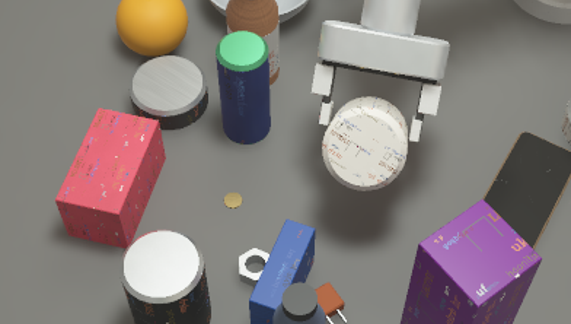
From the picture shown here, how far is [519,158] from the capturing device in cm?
103.4

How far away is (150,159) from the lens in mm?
990

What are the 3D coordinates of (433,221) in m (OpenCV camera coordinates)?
(0.156, 0.063, 0.999)

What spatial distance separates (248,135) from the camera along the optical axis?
103.5cm

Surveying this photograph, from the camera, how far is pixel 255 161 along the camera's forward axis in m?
1.043

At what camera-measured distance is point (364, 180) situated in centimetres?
89.5

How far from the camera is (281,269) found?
2.924ft

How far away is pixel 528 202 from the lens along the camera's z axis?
100.2cm

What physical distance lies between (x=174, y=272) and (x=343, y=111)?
218 mm

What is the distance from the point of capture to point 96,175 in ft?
3.114

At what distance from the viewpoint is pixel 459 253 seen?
29.61 inches

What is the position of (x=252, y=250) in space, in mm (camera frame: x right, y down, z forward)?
(-33, 89, 962)

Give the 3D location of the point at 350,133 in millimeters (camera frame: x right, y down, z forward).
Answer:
(61, -26, 888)
